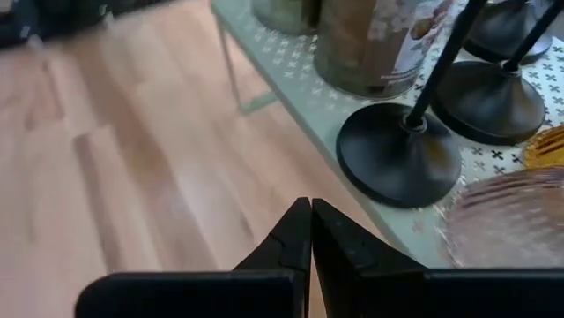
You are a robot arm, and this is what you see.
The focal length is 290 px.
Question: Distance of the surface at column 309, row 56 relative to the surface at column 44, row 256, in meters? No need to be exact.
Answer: 0.30

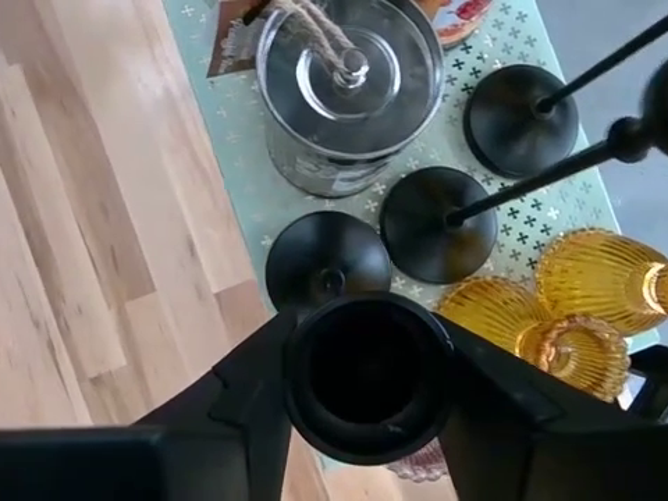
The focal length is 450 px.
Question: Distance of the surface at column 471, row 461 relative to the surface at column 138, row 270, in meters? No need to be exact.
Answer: 0.36

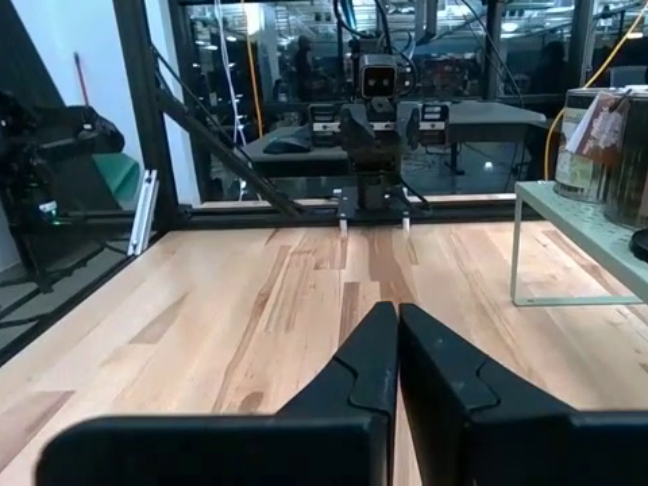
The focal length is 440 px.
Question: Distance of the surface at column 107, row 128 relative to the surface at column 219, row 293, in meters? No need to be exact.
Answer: 0.61

